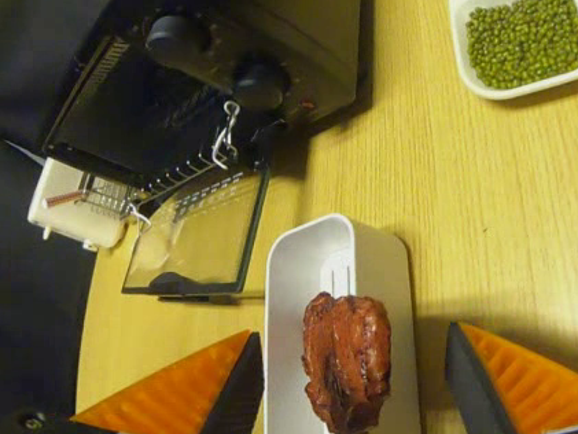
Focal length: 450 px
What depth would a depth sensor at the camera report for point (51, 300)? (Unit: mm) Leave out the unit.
1253
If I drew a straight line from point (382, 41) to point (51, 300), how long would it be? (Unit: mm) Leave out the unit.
1353
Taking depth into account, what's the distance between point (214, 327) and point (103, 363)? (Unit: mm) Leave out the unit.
461
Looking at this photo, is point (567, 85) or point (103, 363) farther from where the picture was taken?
point (103, 363)
